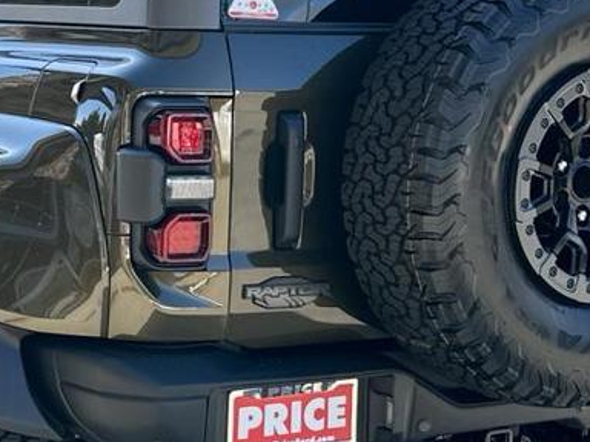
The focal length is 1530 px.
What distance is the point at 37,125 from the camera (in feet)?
10.3

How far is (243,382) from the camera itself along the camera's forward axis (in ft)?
10.1

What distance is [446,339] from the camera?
3.04m

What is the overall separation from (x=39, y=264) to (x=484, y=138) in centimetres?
92

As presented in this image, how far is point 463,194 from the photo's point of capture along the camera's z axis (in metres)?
2.95

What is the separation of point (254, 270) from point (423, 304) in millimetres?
348

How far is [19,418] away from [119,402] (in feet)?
0.77

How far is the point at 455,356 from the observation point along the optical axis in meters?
3.07

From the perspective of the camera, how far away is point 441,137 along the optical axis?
2951 mm

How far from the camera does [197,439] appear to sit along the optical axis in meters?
3.04

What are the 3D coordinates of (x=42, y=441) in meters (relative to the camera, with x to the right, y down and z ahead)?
(-0.54, 0.47, 3.27)

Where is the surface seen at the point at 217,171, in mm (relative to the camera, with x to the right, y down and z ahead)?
(-153, -99, 3023)

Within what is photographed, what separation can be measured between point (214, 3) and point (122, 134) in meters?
0.35

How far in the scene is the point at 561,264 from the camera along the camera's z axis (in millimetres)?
3173

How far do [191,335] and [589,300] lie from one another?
0.82 metres

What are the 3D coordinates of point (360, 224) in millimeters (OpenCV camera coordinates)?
(129, 7, 3078)

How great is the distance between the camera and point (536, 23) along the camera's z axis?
3.02m

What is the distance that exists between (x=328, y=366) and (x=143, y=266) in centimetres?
47
